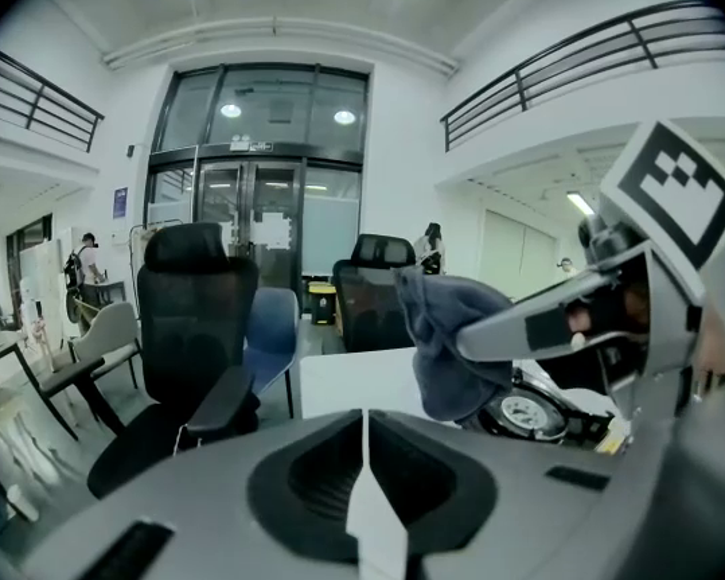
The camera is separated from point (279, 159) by 2.70 m.
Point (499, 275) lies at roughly 3.85 m from the camera.
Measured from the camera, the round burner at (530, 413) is 0.20 m away.
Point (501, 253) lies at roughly 3.77 m from the camera.
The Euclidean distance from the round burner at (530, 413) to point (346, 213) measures 3.30 m.
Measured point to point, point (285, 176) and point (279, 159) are 0.30 m apart.
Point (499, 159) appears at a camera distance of 1.98 m.
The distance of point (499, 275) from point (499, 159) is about 2.59 m.
